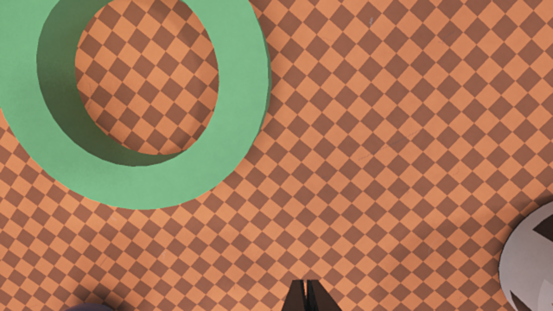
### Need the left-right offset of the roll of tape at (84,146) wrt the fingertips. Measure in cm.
9.5 centimetres left

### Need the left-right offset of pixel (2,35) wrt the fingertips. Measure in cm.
12.2 centimetres left

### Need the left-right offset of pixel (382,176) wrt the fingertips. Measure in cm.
4.2 centimetres right

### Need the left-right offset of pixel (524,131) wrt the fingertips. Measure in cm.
10.8 centimetres right

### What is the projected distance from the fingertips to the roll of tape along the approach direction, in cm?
3.3 centimetres

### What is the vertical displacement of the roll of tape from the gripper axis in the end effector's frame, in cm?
5.0 centimetres up

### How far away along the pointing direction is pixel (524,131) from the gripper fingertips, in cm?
4.7 centimetres

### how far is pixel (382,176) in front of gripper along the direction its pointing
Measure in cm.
5.1 centimetres

